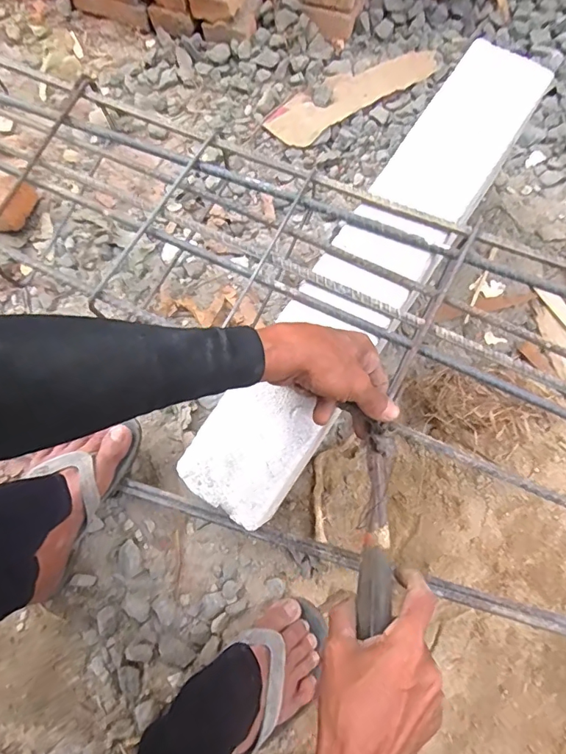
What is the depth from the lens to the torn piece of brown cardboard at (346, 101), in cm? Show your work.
Edge pixels: (276, 138), (429, 51)
True size parallel to the image plane ≈ 28.7 cm
Size in the image = √((429 − 276)² + (138 − 51)²) = 176 px
Focal length ≈ 480 px
Distance from the camera = focal length × true size ÷ size in the image = 480 × 28.7 ÷ 176 = 78.3 cm
